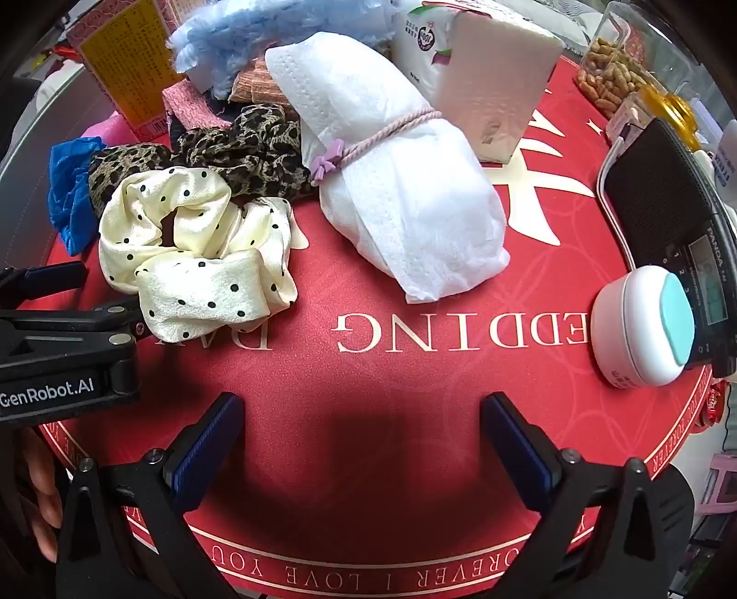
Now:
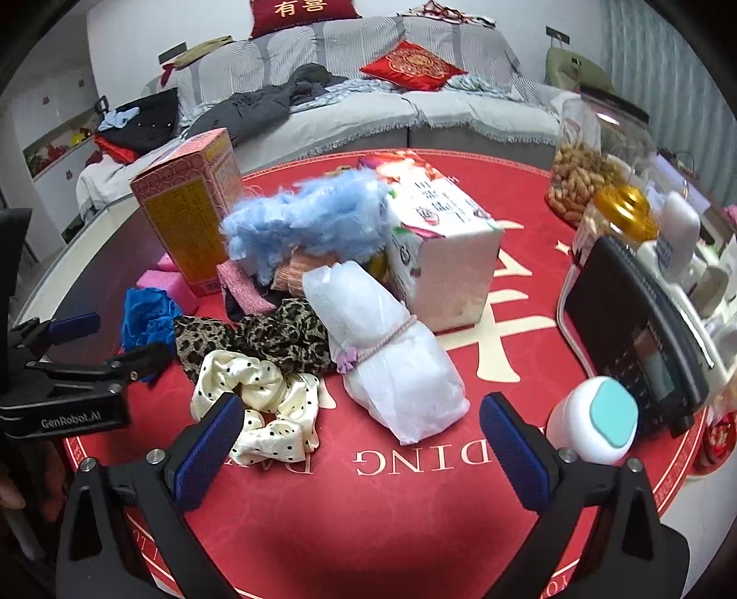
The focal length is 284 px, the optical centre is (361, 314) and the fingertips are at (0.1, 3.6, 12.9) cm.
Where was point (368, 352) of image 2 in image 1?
[363, 144]
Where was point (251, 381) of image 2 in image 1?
[179, 199]
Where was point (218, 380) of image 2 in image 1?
[134, 213]
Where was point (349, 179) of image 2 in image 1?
out of view
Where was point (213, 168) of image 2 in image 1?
out of view
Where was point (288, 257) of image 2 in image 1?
[254, 59]
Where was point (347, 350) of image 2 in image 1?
[327, 145]
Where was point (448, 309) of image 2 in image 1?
[477, 127]
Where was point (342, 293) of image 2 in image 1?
[324, 55]
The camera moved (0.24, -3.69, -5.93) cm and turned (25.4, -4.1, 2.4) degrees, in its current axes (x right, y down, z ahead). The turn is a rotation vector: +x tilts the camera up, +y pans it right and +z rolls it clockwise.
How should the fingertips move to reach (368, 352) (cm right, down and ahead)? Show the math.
Match in image 1: (363, 144)
Lens distortion: too large to triangulate
Estimated depth ≈ 15.6 cm
Right of the camera = (x - centre x) × depth / focal length = (368 - 361) × 15.6 / 284 = 0.4 cm
Down from the camera = (y - centre y) × depth / focal length = (352 - 314) × 15.6 / 284 = 2.1 cm
From the fingertips = (right, down, depth) - fingertips = (0.4, 2.1, 15.6) - (0.1, 3.6, 12.9) = (0.3, -1.5, 2.7) cm
Is that point where the fingertips would close? no
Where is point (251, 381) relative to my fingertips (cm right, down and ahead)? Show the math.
Match in image 1: (179, 199)
Lens distortion: too large to triangulate
Estimated depth ≈ 15.3 cm
Right of the camera ≈ -6.4 cm
Down from the camera ≈ 3.9 cm
From the fingertips = (right, down, depth) - fingertips = (-6.4, 3.9, 15.3) - (0.1, 3.6, 12.9) = (-6.5, 0.3, 2.4) cm
Is that point where the fingertips would close? no
